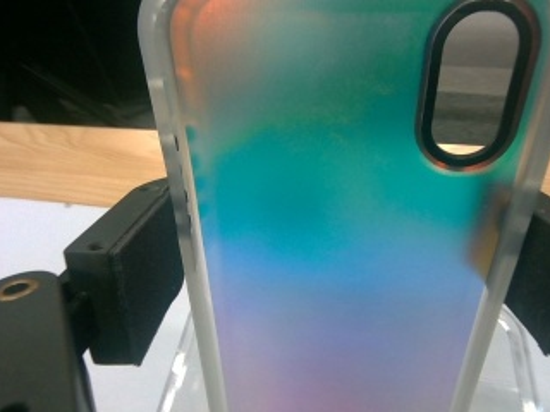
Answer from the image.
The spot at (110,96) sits 56 inches from the camera.
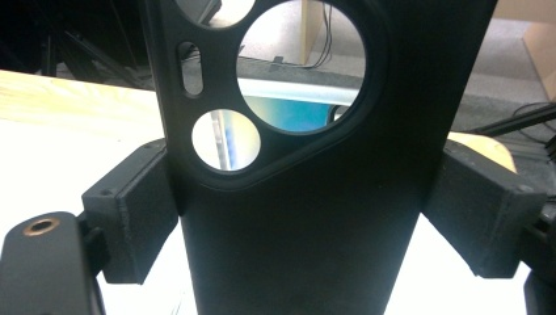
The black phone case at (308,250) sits 4 inches from the camera.
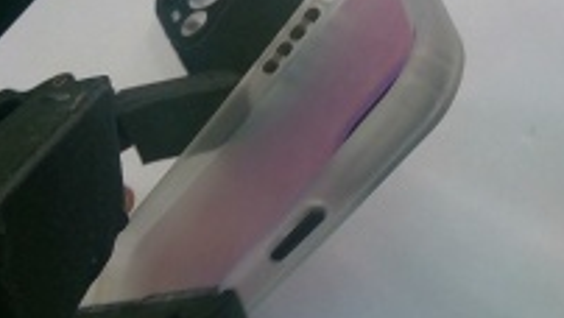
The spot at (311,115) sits 6 inches from the camera.
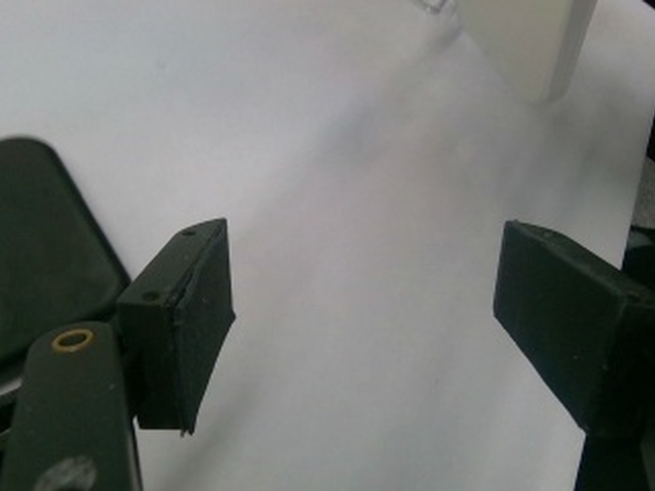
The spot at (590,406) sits 3 inches from the camera.
